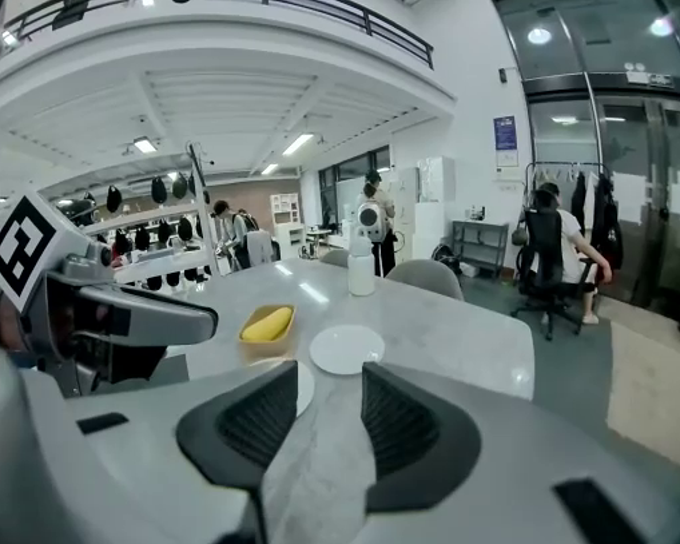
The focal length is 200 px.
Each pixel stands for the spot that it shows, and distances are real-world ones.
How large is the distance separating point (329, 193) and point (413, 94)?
345.3cm

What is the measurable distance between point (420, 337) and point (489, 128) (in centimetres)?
314.8

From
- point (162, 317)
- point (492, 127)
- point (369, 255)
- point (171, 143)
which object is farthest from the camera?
point (171, 143)

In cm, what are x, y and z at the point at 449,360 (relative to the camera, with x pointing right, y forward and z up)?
(21.1, 34.9, -16.9)

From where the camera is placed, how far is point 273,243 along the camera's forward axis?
2.152 m

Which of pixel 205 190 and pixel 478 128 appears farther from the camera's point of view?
pixel 478 128

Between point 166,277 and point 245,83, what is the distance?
232.0 cm

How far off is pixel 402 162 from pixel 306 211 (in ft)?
9.223

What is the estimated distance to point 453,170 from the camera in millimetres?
2572

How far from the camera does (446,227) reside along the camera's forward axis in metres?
2.601

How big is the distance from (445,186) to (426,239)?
0.806m

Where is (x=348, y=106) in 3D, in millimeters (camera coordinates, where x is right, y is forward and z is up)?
(160, 2594, 2574)

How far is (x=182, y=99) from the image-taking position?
1515 mm

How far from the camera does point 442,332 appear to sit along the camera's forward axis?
43.2cm

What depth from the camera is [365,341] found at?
0.415 m

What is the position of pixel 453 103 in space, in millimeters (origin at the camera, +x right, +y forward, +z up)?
(1736, 2246, 2473)

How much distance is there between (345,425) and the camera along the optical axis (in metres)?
0.249

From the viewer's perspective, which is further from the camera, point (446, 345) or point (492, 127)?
point (492, 127)

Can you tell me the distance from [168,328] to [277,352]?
1.005 ft

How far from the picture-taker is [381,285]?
2.330ft

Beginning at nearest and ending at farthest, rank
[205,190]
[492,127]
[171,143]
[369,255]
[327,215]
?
[369,255] → [205,190] → [492,127] → [171,143] → [327,215]

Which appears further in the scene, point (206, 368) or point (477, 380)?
point (206, 368)

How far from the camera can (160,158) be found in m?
1.016
